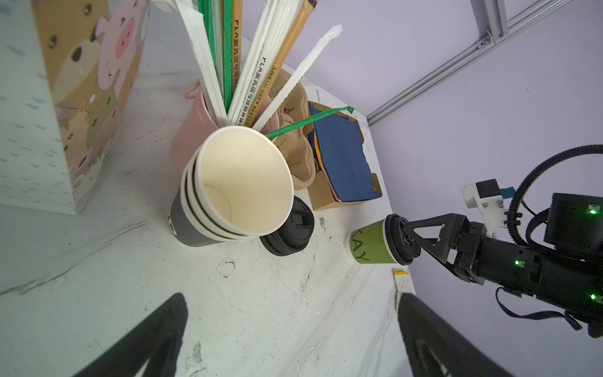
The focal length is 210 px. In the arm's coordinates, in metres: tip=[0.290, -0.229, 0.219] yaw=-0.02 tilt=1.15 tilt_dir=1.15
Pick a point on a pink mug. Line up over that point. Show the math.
Pink mug: pixel (198, 127)
Spot straight below the gripper: (173, 313)
Offset right in the image ~ -0.043 m, ignoring height (the point only appears right of the landing spot because of the viewpoint)
Offset up in the image ~ 0.154 m
Image right, in the arm's axes = (cos(yaw), sin(yaw)) = (cos(-0.02), sin(-0.02)) = (1.000, -0.020)
Image up, in the arm's axes = (-sin(yaw), cos(yaw)) = (0.020, 1.000)
Move = offset right * image right + offset up * image up = -0.043 * (1.000, -0.020) + 0.154 * (0.020, 1.000) = (-0.040, 0.155) m
Target = tip + move = (0.290, -0.229) + (-0.040, 0.155) = (0.250, -0.074) m
Distance to move = sqrt((-0.040)**2 + 0.155**2) = 0.160 m
Lined up before the move (within 0.02 m)? 0.160 >= 0.02, so no
